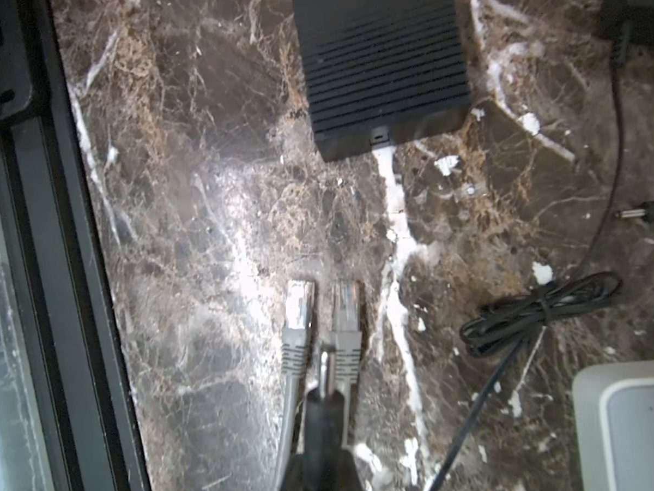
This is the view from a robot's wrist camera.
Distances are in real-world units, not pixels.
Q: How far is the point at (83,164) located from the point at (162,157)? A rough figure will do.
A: It's about 5 cm.
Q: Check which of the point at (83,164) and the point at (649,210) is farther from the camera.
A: The more distant is the point at (83,164).
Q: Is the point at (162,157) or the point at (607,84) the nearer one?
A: The point at (607,84) is in front.
